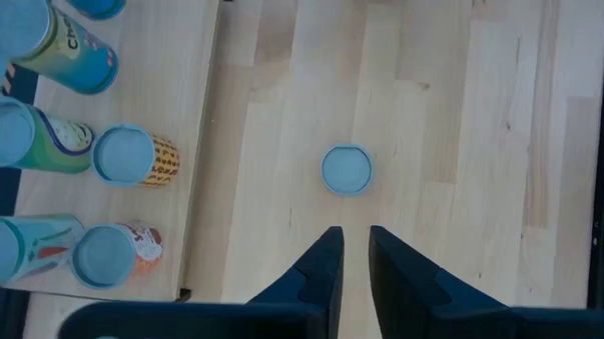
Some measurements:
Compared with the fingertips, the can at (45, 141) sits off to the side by 0.277 m left.
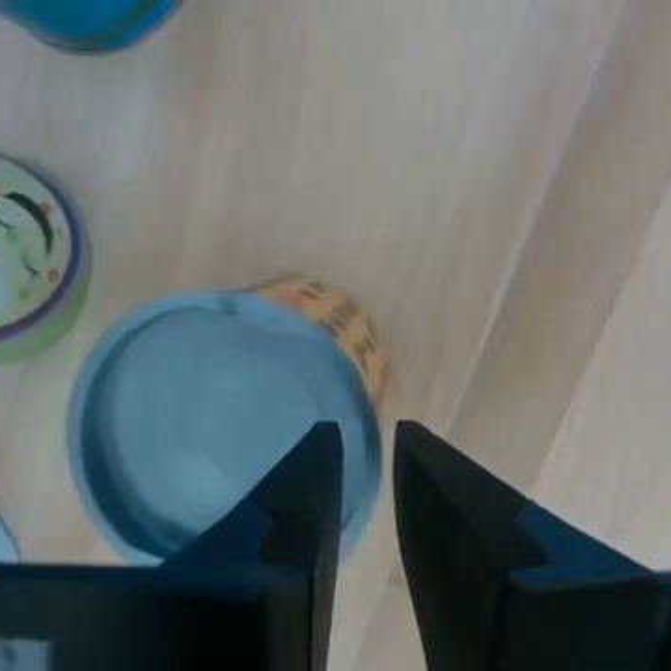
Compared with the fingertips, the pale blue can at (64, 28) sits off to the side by 0.073 m left.
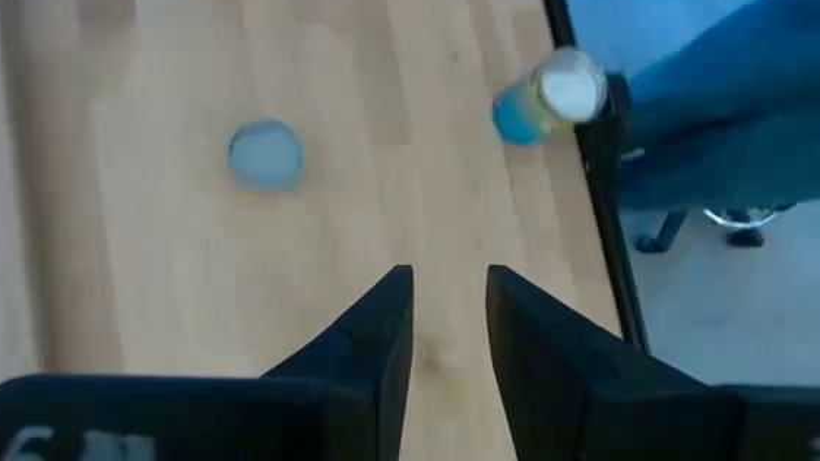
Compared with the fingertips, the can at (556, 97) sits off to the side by 0.120 m right.
